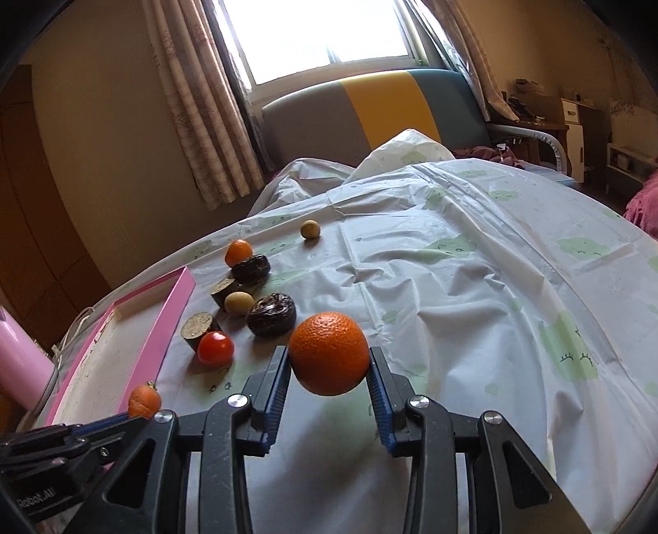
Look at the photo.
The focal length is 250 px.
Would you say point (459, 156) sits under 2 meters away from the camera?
Yep.

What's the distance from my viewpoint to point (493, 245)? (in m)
Roughly 0.177 meters.

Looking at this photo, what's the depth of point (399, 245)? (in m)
0.248 meters.

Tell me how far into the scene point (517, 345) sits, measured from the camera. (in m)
I'd estimate 0.115 meters.

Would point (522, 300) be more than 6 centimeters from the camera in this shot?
Yep.

